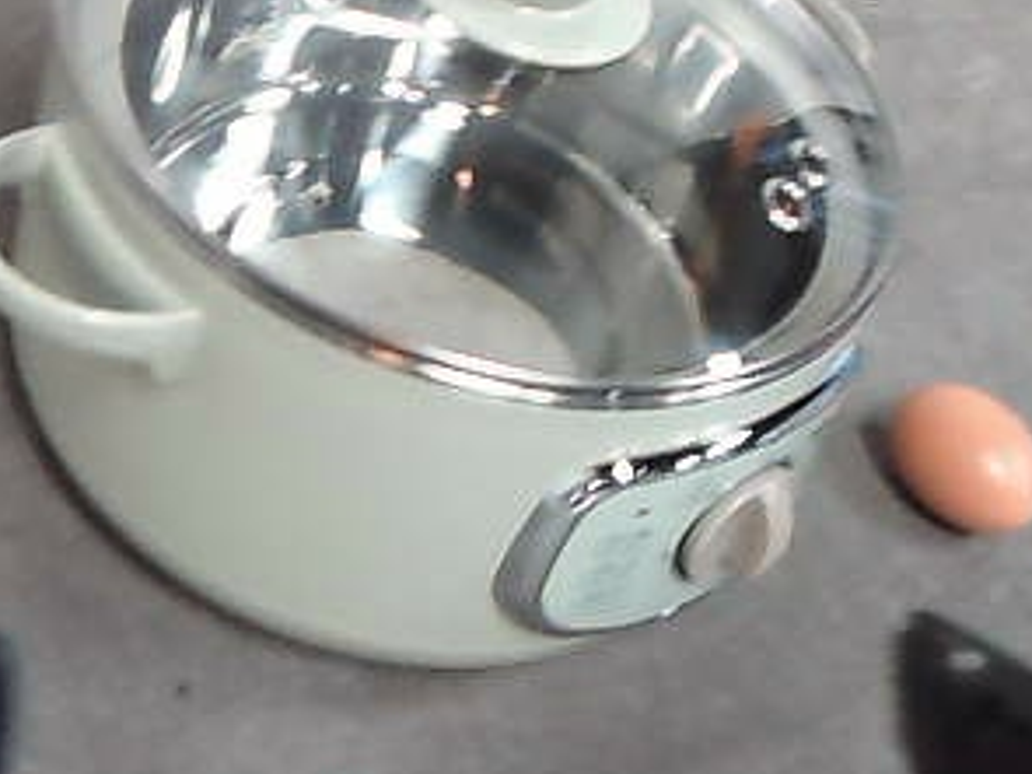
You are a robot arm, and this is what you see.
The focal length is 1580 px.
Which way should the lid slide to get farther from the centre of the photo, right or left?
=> left
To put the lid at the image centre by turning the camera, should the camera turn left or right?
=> left
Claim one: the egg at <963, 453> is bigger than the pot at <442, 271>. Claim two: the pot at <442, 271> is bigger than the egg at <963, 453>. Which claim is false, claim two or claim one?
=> claim one
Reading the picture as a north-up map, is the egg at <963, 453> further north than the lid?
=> no
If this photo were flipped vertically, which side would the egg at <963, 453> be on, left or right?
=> right
